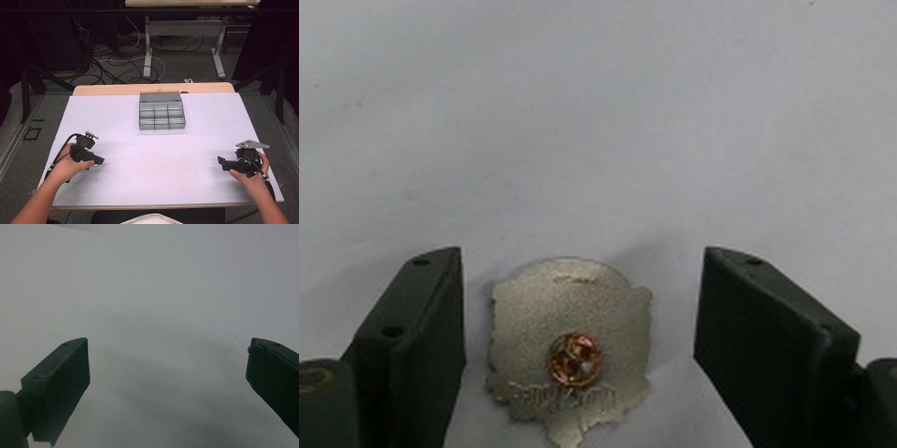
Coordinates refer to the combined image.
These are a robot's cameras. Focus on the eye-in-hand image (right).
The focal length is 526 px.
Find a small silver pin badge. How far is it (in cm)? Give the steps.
Location: (571, 352)
Endpoints: (492, 353), (646, 358)
Size in pixels = √((646 − 492)² + (358 − 353)²) = 154 px
Real size ≈ 3.4 cm
Depth = focal length × real size ÷ size in pixels = 526 × 3.4 ÷ 154 = 11.6 cm
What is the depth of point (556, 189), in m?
0.119
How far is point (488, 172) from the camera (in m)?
0.118
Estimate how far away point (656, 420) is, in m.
0.118
